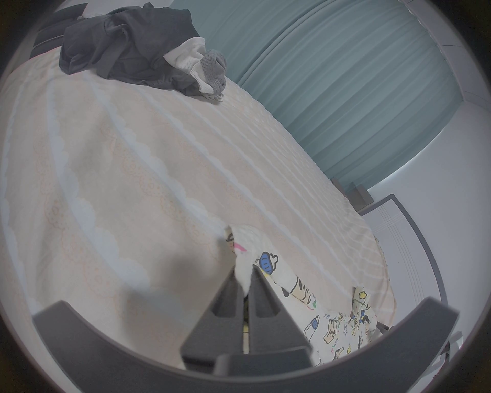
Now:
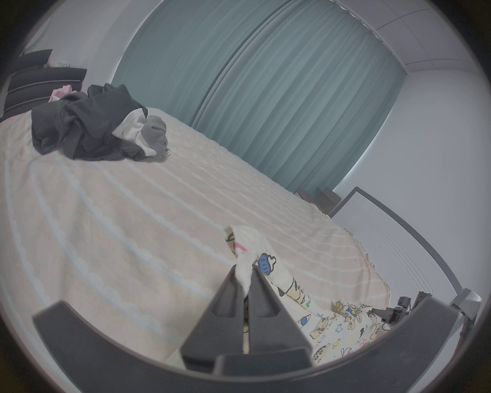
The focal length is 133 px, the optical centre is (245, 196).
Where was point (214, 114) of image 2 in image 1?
[263, 77]
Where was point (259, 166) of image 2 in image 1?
[300, 142]
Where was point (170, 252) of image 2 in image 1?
[231, 211]
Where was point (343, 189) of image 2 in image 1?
[378, 192]
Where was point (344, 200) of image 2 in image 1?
[377, 203]
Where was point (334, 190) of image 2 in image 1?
[368, 190]
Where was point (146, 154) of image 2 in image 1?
[201, 90]
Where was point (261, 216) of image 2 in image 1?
[311, 193]
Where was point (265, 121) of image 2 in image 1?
[318, 97]
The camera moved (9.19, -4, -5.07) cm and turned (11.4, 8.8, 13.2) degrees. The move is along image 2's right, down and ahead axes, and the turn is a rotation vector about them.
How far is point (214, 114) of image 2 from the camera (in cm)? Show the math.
In image 1: (263, 77)
Lens distortion: too large to triangulate
Depth by eye ≈ 117.6 cm
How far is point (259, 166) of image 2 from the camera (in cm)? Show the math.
In image 1: (300, 142)
Lens distortion: too large to triangulate
Depth by eye ≈ 139.1 cm
